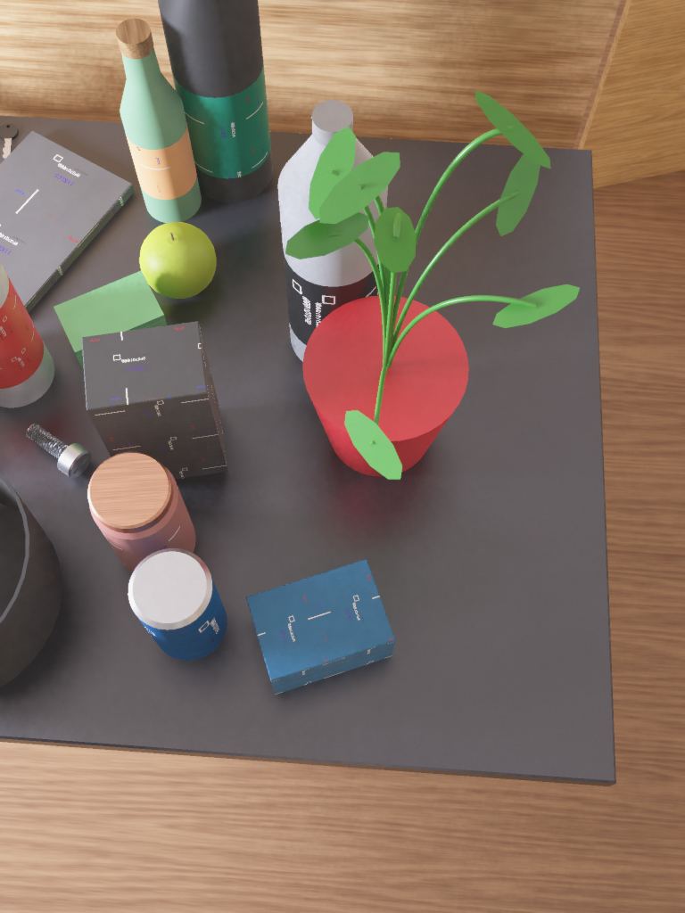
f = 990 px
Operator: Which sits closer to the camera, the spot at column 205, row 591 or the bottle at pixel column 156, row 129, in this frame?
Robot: The spot at column 205, row 591
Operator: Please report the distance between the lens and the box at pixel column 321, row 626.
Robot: ~82.1 centimeters
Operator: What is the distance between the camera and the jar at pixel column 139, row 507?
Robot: ~78.4 centimeters
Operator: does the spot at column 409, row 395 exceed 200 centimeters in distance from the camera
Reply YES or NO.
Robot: NO
